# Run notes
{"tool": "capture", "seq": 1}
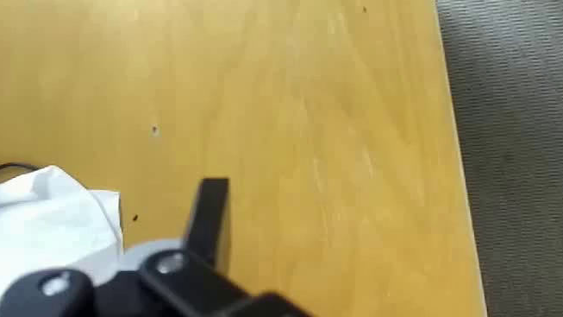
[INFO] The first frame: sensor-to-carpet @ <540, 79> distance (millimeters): 1093
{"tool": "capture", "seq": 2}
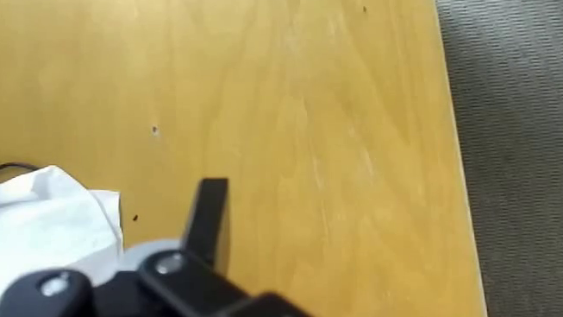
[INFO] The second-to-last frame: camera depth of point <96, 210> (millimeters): 430
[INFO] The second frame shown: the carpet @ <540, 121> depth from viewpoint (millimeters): 1104
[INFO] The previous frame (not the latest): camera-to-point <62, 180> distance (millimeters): 429
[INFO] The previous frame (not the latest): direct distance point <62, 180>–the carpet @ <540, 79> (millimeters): 905
